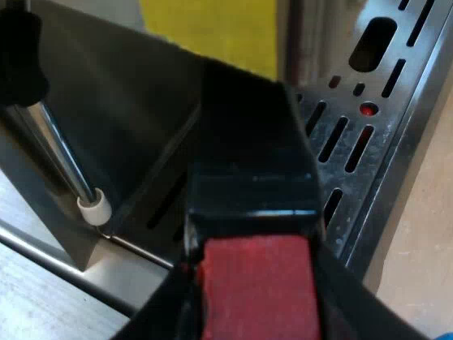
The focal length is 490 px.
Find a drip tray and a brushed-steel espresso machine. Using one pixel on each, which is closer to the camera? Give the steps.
Drip tray: at (369, 115), depth ≈ 29.9 cm
Brushed-steel espresso machine: at (86, 82), depth ≈ 20.5 cm
Depths: 20.5 < 29.9
Answer: brushed-steel espresso machine
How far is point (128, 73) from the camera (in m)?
0.229
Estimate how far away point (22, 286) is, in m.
0.250
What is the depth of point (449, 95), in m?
0.383
